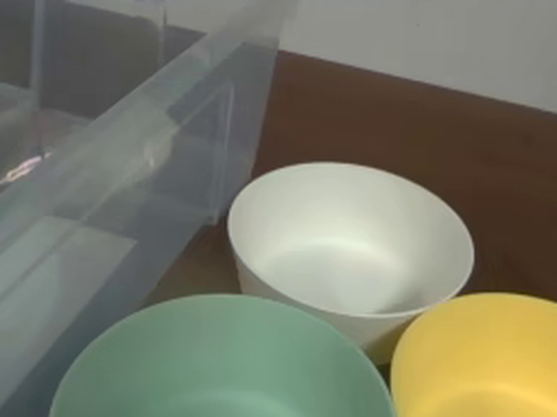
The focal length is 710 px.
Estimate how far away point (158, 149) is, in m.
0.285
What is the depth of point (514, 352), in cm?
31.8
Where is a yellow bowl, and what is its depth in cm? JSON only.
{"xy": [527, 385], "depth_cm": 32.0}
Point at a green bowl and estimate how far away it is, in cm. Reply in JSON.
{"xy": [221, 413], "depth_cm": 29.4}
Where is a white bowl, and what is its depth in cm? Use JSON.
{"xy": [352, 243], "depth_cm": 40.4}
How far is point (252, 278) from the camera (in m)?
0.320
